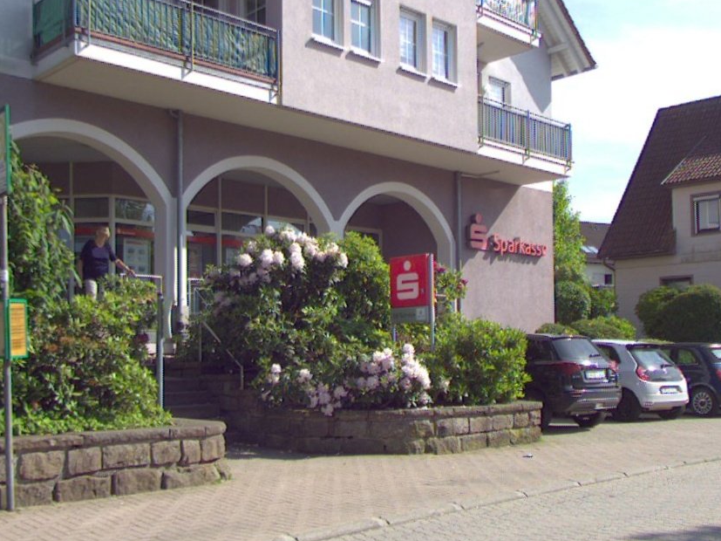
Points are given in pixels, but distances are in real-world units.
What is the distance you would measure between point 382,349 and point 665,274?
22.3 meters

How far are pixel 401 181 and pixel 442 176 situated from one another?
1457 millimetres

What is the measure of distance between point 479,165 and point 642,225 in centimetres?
1392

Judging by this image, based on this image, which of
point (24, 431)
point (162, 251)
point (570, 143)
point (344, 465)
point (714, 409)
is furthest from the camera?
point (570, 143)

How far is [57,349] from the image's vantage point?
8169 millimetres

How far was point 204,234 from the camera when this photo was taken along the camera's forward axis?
62.8ft

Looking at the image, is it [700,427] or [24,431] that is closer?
[24,431]

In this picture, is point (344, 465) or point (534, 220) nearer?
point (344, 465)

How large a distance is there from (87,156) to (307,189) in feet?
14.5

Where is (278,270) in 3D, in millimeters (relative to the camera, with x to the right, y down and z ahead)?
(-1114, 12, 11578)

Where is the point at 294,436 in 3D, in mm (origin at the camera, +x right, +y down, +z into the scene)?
(-883, 2086, 11164)

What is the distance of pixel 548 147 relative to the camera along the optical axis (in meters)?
21.4

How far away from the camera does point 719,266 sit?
30268 mm

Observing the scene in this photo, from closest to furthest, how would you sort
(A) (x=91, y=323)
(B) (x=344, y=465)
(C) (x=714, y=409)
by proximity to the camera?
(A) (x=91, y=323)
(B) (x=344, y=465)
(C) (x=714, y=409)

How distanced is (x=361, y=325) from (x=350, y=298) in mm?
1393

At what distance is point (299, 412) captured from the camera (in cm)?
1112

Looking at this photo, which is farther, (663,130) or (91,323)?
(663,130)

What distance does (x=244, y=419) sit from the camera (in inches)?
465

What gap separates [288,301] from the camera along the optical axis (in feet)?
41.1

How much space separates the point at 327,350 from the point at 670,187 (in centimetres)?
2478

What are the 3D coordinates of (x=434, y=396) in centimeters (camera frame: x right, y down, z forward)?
(96, 161, 1148)

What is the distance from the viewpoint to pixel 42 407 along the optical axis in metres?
7.92

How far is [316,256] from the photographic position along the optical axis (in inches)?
479
